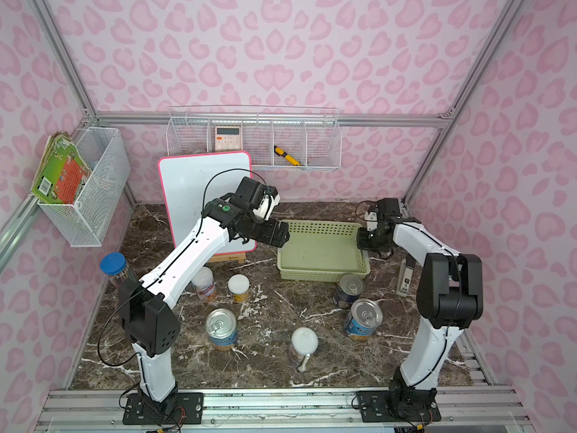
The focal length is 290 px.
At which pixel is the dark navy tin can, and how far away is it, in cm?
(350, 286), 86.2 cm
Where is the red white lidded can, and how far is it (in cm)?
(204, 283), 86.3 cm
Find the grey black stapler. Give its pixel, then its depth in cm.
(405, 279), 94.7 cm
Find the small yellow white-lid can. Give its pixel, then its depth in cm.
(239, 285), 90.7 cm
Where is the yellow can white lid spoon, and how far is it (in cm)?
(304, 340), 73.3 cm
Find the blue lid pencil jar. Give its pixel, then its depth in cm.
(114, 265), 80.1 cm
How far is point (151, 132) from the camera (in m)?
1.030
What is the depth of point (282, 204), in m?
1.229
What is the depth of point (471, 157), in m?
0.923
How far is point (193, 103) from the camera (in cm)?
95.4
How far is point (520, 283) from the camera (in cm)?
75.8
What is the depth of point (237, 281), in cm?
91.4
